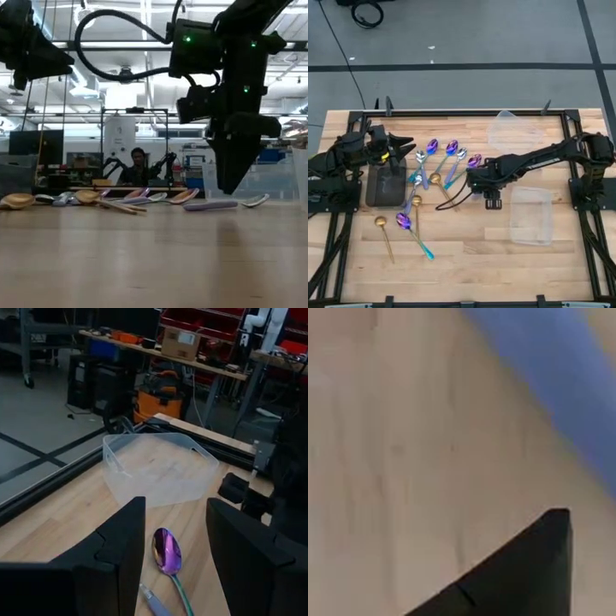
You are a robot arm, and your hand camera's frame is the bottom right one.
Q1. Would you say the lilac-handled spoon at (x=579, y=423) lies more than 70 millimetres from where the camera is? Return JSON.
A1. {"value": true}

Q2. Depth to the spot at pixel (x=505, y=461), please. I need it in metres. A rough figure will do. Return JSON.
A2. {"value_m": 0.13}

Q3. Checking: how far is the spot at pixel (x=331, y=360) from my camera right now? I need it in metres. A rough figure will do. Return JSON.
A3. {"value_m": 0.13}

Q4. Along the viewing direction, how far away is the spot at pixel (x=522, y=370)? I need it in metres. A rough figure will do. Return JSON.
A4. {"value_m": 0.12}

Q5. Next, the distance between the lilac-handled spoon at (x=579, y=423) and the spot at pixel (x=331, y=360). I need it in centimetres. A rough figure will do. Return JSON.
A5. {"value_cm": 5}

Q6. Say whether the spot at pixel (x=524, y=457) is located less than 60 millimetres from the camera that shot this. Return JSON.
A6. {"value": false}

